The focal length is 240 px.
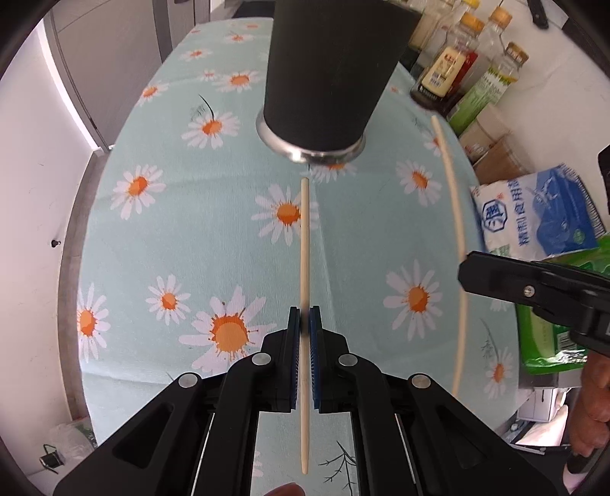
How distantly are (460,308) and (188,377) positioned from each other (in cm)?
22.9

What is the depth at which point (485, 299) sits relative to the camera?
0.661 feet

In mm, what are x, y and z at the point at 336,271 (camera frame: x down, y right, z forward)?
(12, 23, 182)

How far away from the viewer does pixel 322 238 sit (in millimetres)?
189

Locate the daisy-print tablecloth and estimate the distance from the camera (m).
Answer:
[172, 229], 0.169 m

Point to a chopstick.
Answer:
(304, 244)

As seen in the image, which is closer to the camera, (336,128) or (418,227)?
(336,128)

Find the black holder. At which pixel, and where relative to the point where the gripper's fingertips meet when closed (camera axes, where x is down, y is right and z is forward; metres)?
(328, 69), offset (-0.161, 0.015, -0.007)

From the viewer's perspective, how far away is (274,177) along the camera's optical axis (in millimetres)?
200

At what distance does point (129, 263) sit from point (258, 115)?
196 millimetres

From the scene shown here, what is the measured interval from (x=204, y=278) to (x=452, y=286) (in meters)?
0.221

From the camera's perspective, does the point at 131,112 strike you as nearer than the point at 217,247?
No

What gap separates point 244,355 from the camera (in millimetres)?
151

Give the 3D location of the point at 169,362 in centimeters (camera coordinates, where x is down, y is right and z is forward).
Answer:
(7.8, -10.0, 13.8)

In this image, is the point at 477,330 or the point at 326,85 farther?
the point at 477,330

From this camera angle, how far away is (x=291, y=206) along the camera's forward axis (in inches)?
7.61

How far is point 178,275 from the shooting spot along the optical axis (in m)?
0.159

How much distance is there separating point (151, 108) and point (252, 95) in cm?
13.5

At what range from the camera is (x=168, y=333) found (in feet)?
0.473

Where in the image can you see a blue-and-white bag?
(541, 214)

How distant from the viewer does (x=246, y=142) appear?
0.684ft
